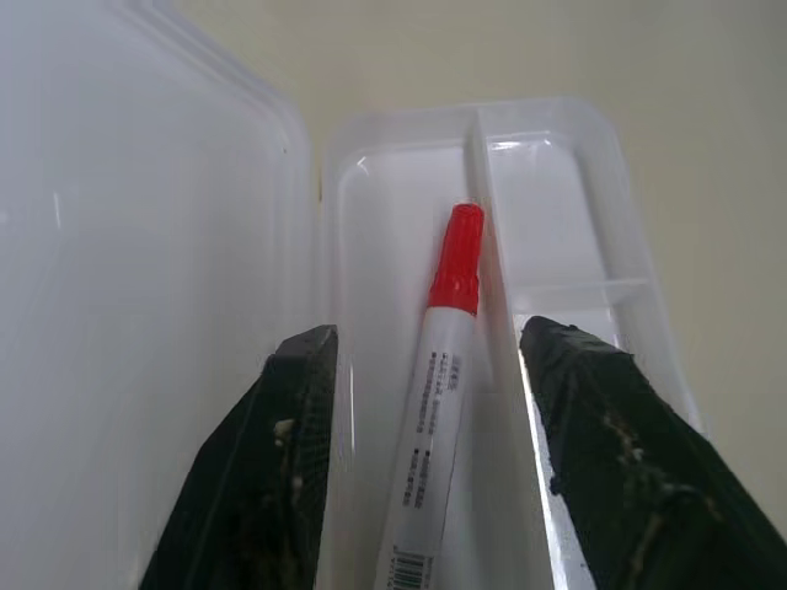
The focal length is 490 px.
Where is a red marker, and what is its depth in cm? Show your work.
Position in the image: (427, 439)
Edge pixels: (408, 394), (462, 403)
Apparent size = √((462 - 408)² + (403 - 394)²) = 55 px
Real size ≈ 1.5 cm
Distance from the camera = focal length × real size / apparent size = 490 × 1.5 / 55 = 13.4 cm
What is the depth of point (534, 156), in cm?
17.1
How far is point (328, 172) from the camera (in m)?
0.17
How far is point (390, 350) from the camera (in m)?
0.15
